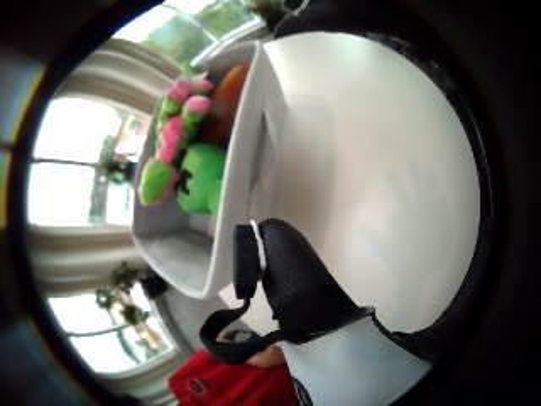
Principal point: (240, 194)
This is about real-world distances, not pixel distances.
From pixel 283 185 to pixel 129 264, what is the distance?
7.201 feet

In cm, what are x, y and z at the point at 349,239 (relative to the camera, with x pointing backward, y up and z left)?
(-18.4, -8.1, -19.5)

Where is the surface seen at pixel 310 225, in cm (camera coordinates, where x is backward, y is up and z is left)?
(-22.5, -6.0, -13.2)

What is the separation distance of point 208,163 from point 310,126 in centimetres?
23.1

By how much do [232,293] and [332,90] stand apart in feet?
1.864

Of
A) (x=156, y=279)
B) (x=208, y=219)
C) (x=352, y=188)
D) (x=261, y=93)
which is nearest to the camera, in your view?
(x=261, y=93)

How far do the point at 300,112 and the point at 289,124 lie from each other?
4.1 cm

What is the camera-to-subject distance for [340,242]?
0.627 feet

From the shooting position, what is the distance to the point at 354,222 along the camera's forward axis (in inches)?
7.25

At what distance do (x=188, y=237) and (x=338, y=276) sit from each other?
12.97 inches

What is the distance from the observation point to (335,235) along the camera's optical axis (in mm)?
198

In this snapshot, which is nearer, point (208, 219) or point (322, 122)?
point (322, 122)

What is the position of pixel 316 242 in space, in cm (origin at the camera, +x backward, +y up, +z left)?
(-21.4, -9.1, -14.3)

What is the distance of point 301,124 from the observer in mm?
258

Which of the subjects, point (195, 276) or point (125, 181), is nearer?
point (195, 276)

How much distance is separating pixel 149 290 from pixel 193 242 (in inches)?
77.17

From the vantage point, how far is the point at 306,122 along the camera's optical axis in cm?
25.2

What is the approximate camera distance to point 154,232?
0.269m

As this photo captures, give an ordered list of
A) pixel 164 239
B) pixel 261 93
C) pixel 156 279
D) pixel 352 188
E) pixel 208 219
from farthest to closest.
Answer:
pixel 156 279 > pixel 208 219 > pixel 164 239 > pixel 352 188 > pixel 261 93

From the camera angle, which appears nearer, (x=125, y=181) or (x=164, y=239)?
(x=164, y=239)

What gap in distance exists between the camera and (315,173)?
0.766ft

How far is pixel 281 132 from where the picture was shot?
253mm

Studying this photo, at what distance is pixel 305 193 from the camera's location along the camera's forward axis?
0.239m
